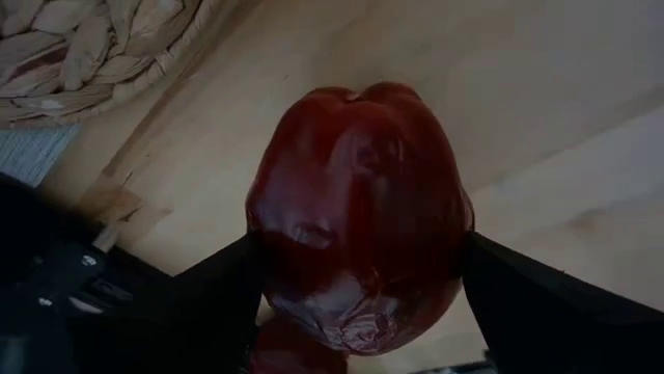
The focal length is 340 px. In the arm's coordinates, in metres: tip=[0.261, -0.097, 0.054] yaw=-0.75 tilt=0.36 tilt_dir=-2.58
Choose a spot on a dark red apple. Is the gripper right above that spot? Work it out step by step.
Dark red apple: pixel (357, 208)
Going straight down, the gripper lands at: (365, 248)
Offset right in the image ≈ -0.003 m
Offset up in the image ≈ 0.026 m
Image right, in the arm's axes = (cos(yaw), sin(yaw)) = (cos(-0.75), sin(-0.75)) = (0.732, -0.682)
Image up, in the arm's axes = (-sin(yaw), cos(yaw)) = (0.682, 0.732)
Move = offset right · image right + offset up · image up = -0.003 · (0.732, -0.682) + 0.026 · (0.682, 0.732) = (0.016, 0.021) m
Target = tip + move = (0.261, -0.097) + (0.016, 0.021) = (0.277, -0.076) m
Length of the move = √(0.016² + 0.021²) = 0.026 m
Lined up (within 0.02 m)? 0.026 ≥ 0.02, so no
